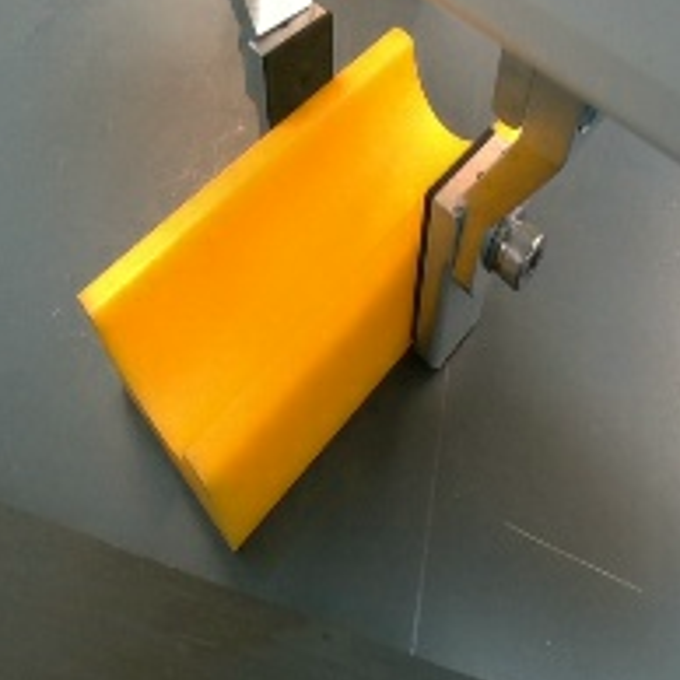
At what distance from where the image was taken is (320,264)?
124mm

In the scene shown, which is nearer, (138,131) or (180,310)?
(180,310)

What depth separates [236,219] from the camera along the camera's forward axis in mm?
125

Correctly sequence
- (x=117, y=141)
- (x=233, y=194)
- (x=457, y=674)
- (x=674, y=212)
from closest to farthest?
1. (x=457, y=674)
2. (x=233, y=194)
3. (x=674, y=212)
4. (x=117, y=141)

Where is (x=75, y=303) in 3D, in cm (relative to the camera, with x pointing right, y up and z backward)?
(-7.3, 0.8, -15.1)

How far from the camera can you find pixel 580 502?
0.122 meters

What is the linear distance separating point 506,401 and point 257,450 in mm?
65

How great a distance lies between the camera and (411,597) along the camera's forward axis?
0.114m

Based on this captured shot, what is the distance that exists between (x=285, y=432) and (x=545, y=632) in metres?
0.061

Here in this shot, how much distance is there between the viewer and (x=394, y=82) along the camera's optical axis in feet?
0.483

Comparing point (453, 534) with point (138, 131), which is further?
point (138, 131)

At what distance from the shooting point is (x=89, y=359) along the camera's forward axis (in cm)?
14.3

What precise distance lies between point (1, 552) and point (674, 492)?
142 mm

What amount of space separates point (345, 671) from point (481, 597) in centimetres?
3.5

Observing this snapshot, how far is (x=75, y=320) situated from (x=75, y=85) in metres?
0.080

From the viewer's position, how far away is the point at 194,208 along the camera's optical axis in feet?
0.404

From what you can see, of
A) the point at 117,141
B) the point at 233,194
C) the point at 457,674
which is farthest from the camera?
the point at 117,141

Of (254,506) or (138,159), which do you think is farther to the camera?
(138,159)

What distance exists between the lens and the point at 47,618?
90 millimetres

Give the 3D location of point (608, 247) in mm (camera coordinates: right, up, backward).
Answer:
(76, 20, -154)

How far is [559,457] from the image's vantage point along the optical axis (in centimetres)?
12.7

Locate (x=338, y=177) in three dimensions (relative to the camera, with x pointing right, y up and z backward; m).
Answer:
(0.000, 0.030, -0.134)
